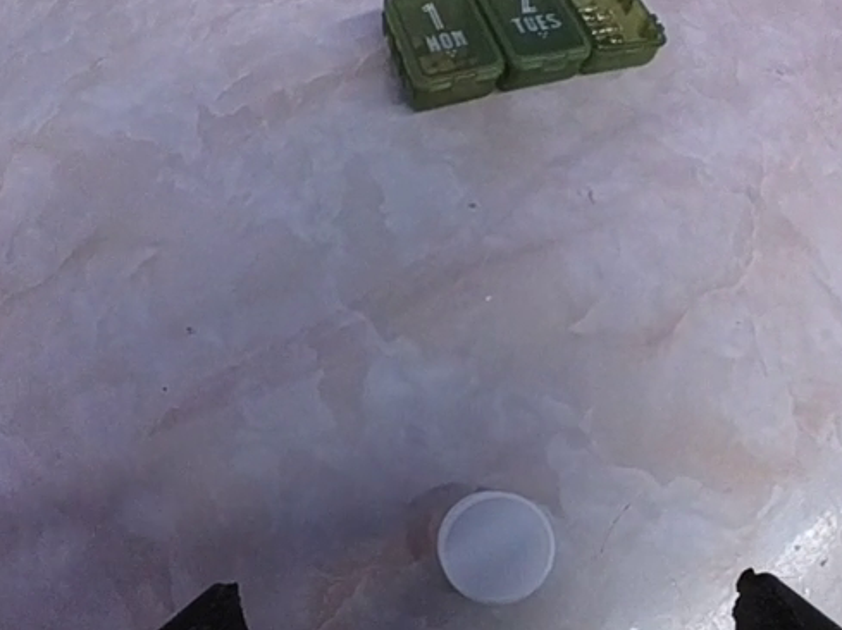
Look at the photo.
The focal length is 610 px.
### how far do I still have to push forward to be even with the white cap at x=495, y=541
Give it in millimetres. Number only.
42

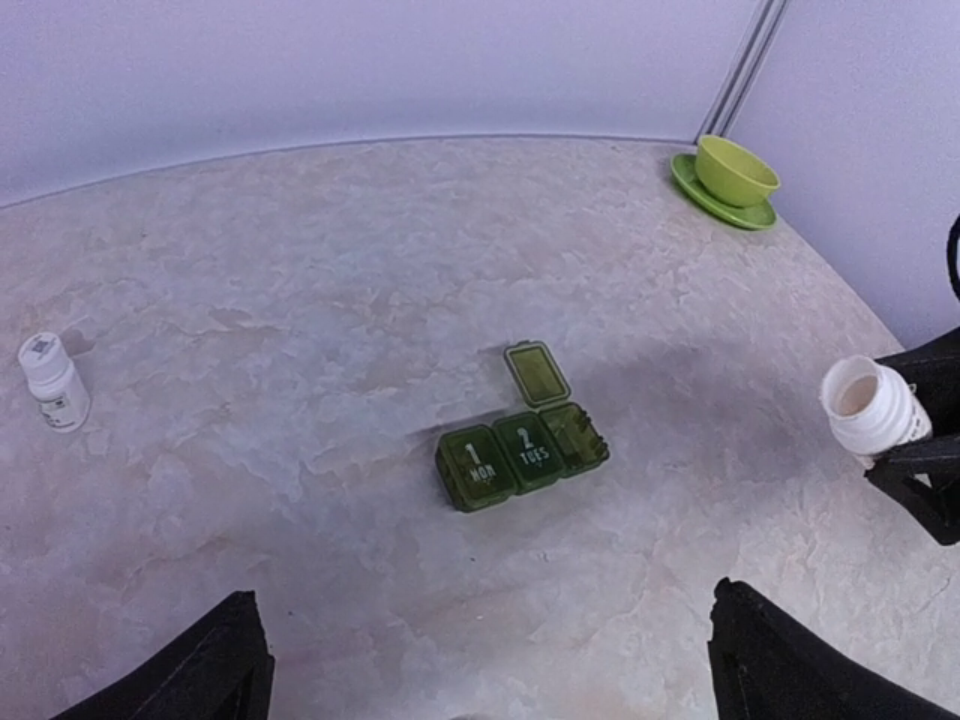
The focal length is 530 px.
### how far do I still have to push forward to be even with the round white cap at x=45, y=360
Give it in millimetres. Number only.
116

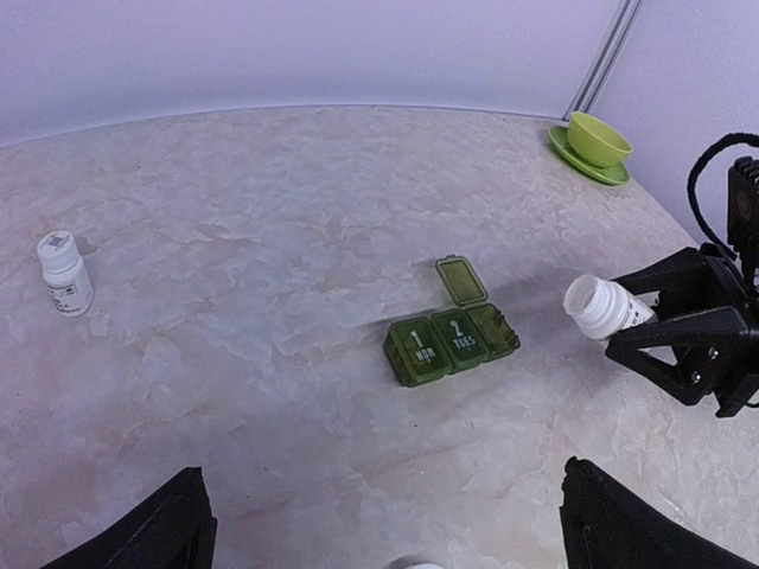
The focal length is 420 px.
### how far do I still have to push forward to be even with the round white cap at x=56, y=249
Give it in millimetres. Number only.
122

